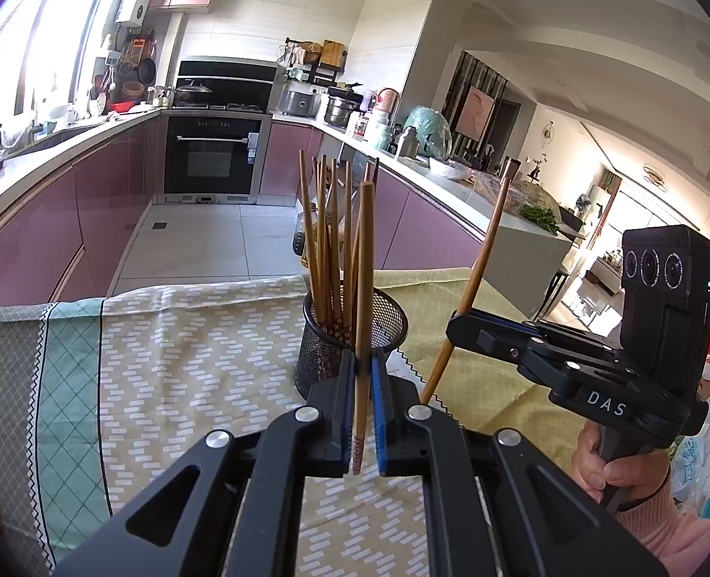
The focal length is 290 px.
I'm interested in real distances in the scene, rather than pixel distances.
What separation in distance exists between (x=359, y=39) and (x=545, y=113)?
348.4cm

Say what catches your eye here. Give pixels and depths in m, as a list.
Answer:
- built-in oven [211,159]: 1.912 m
- counter [433,180]: 0.935 m

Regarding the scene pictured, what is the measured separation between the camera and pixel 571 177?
14.167ft

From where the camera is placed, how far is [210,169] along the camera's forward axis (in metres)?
1.959

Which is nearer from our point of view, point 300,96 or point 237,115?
point 237,115

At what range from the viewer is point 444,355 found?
0.533ft

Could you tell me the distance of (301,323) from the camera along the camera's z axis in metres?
0.341

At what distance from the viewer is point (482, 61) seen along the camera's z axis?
8.749 feet

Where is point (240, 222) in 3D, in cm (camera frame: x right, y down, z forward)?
(-86.0, -48.8, 201.7)

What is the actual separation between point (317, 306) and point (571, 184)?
6504 mm

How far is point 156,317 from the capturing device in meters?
0.266

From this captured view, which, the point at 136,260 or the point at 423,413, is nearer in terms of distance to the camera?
the point at 423,413

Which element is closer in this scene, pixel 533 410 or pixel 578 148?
pixel 533 410

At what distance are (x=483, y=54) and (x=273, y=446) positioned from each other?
4.126 m

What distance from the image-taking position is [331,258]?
0.247 metres

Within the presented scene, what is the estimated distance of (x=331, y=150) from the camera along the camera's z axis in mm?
1793

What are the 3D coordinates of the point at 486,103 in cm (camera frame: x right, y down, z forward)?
(176.1, -248.6, 303.2)

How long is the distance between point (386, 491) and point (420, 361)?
0.174m
